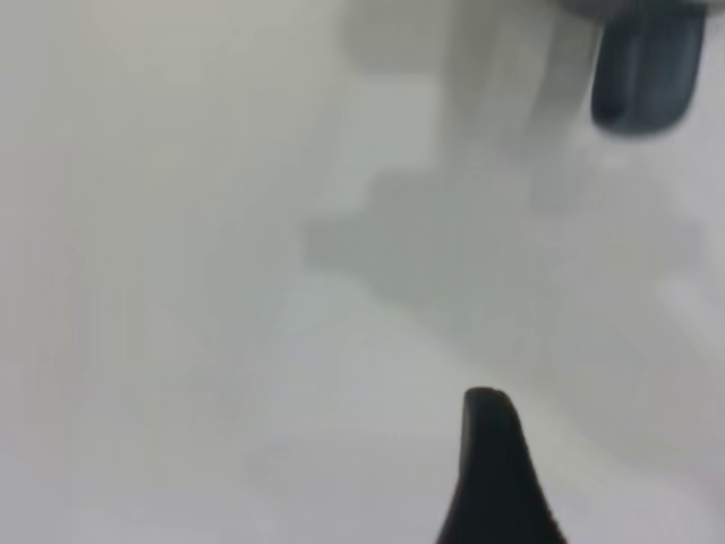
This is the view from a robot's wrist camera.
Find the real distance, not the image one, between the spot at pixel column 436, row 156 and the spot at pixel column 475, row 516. It's about 0.222 meters.
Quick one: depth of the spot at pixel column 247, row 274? 0.324 meters or so.
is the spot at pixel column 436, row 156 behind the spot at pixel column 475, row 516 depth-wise Yes
